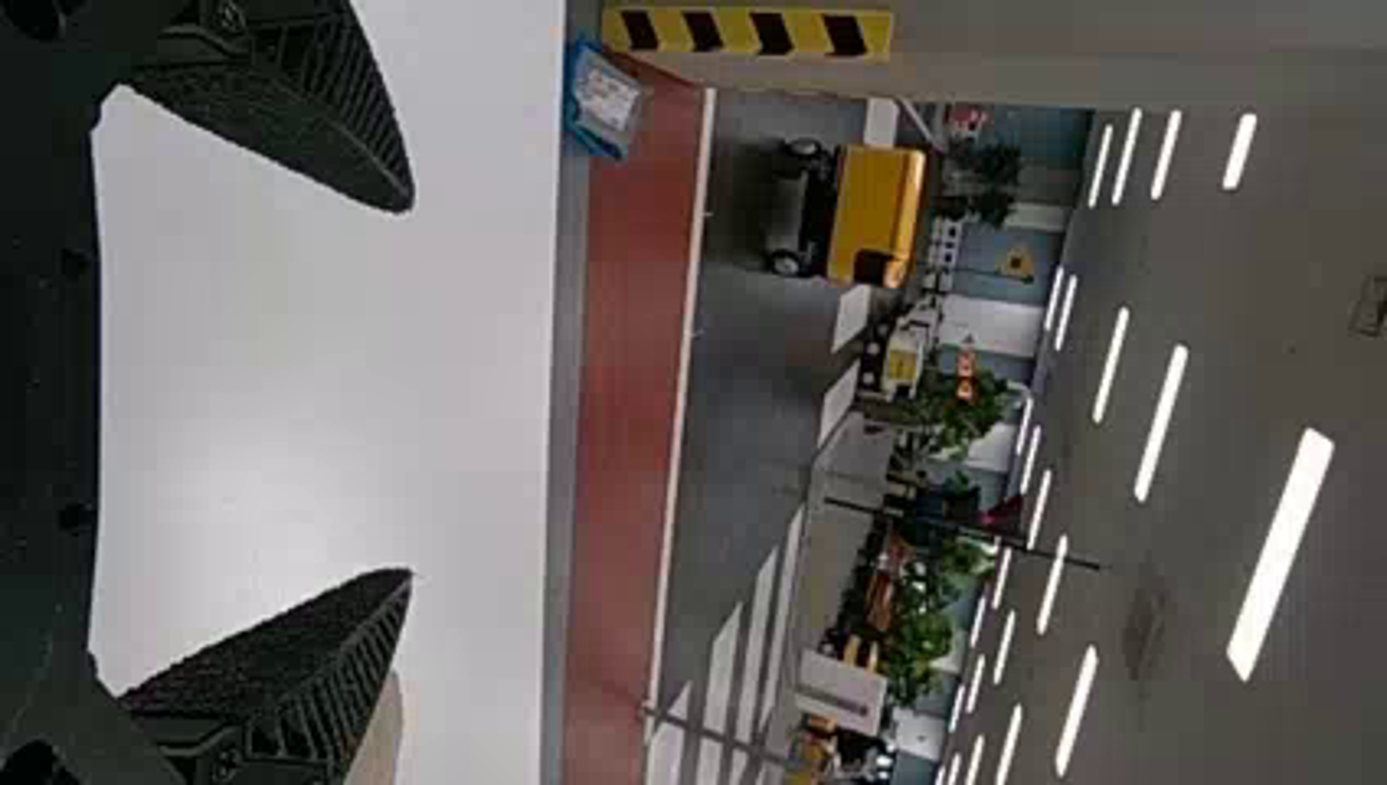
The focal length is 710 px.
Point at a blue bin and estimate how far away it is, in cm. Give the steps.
Position in the image: (603, 99)
Edge pixels: (599, 153), (607, 59)
Size in the image = √((607 − 599)² + (153 − 59)²) = 94 px
Actual size ≈ 24.4 cm
Depth = focal length × actual size / size in the image = 710 × 24.4 / 94 = 184.3 cm
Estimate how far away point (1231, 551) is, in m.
3.923
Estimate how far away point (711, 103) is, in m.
2.976
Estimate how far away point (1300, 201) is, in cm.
397.3
